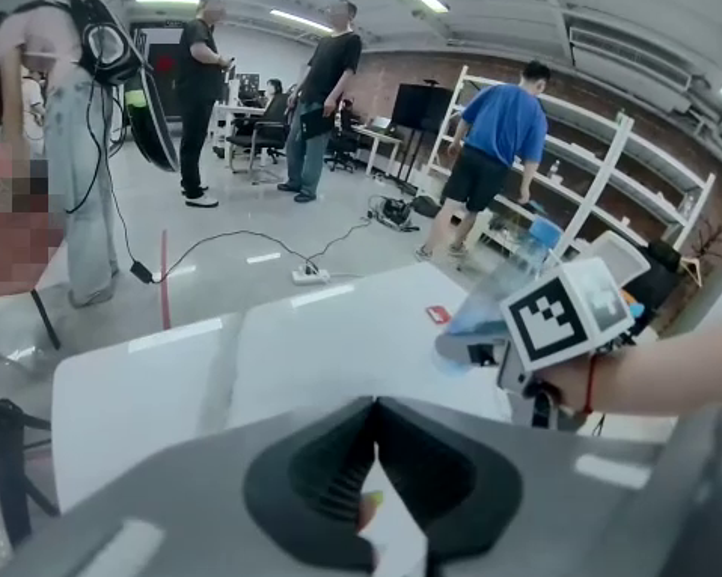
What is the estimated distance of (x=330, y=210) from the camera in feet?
6.801

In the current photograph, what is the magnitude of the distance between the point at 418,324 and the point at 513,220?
2.891 meters

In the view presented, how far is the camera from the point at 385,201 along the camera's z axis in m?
2.325

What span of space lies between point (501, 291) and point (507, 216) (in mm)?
3106

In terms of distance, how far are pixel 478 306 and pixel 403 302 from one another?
1.125 ft

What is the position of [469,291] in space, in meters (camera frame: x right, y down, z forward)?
(0.817, 0.025, 1.606)

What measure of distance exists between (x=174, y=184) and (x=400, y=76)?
4.185 metres

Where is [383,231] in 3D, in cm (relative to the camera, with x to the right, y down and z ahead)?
(20.3, -51.9, 200.3)

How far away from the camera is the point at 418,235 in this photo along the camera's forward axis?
2.166 meters

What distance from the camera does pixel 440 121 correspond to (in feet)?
9.053

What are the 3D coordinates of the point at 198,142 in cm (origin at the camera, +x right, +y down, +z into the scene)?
(-127.3, -112.0, 136.7)

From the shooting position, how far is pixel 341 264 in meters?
1.424

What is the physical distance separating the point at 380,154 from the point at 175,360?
4.627 meters

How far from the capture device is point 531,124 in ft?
3.321

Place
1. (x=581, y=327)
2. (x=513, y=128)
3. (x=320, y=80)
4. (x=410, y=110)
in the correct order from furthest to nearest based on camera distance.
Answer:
(x=410, y=110)
(x=320, y=80)
(x=513, y=128)
(x=581, y=327)

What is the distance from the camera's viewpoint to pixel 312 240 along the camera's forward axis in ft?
5.119

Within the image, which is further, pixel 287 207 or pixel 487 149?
pixel 287 207

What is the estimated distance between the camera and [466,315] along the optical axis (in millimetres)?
250

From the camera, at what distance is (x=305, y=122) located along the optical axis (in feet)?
5.221

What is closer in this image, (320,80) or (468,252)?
(320,80)

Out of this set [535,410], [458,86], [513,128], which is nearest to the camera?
[535,410]

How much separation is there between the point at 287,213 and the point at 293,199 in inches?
13.27

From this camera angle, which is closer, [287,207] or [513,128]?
[513,128]
